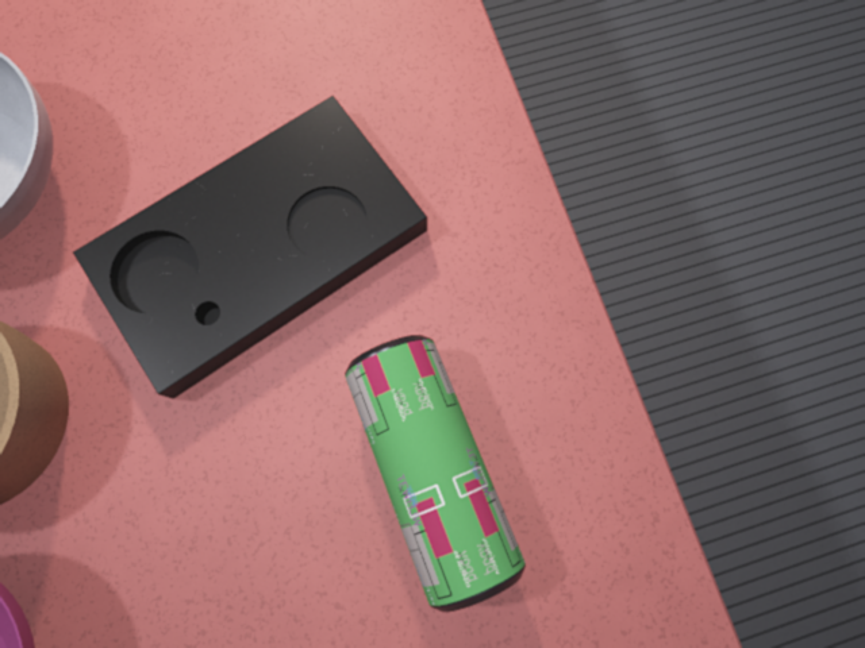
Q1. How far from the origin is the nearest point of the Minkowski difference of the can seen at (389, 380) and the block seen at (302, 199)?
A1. Around 50 mm.

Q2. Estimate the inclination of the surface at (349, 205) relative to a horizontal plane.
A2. Around 1 deg.

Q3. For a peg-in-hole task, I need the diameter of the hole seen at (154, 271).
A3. Around 52 mm.

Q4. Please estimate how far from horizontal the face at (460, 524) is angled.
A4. Around 5 deg.

